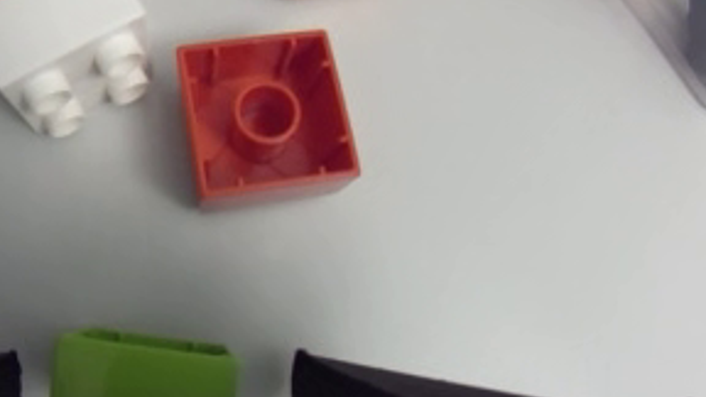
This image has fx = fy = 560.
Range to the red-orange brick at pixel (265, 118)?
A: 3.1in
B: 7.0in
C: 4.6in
C
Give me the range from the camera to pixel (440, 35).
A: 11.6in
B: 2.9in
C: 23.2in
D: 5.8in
D
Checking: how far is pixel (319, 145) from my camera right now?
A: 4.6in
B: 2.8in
A
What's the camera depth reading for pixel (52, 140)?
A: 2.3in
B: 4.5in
B
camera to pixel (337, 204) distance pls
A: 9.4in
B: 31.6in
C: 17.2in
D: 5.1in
D
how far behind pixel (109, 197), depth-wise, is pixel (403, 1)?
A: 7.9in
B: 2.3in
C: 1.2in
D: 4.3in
C
